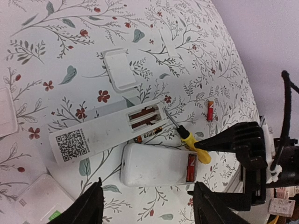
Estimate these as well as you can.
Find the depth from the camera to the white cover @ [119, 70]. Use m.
0.207 m from the camera.
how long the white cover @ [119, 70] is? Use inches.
Roughly 2.3 in at its longest.
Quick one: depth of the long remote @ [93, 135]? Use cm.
About 15.4 cm.
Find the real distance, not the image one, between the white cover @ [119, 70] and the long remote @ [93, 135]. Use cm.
Straight line: 9.7 cm.
